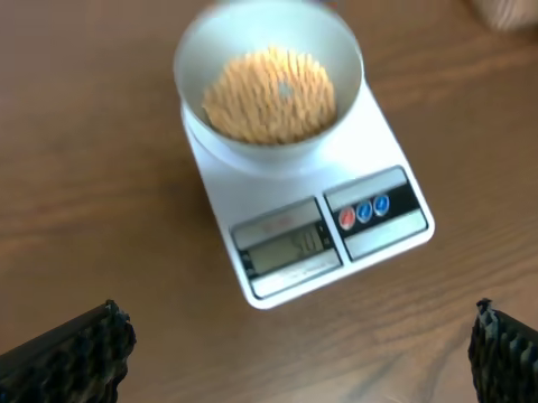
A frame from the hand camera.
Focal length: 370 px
sideways offset of the bowl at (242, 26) from fingertips (centimeters): left 4
Euclidean distance to the scale at (319, 208) from fingertips (centimeters): 18
Camera frame vertical offset sign from the tool axis for the bowl: up
